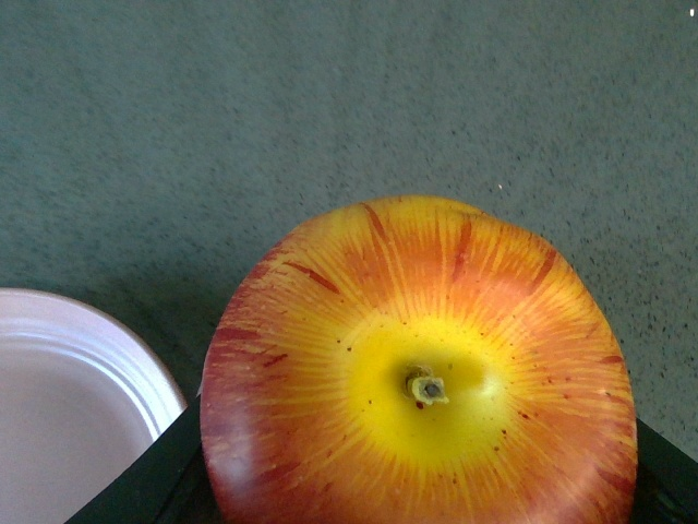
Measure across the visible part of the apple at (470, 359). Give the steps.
True size ~ 6.2 cm
Edge pixels: (206, 359), (623, 359)
Apparent size = 623 - 206 = 417 px
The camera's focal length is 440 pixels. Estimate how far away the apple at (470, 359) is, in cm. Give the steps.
Distance from the camera = focal length * true size / apparent size = 440 * 6.2 / 417 = 6.5 cm
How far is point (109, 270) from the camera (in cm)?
23.4
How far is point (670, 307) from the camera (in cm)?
24.9
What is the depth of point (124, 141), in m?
0.275
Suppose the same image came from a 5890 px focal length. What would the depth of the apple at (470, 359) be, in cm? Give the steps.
Distance from the camera = focal length * true size / apparent size = 5890 * 6.2 / 417 = 87.6 cm
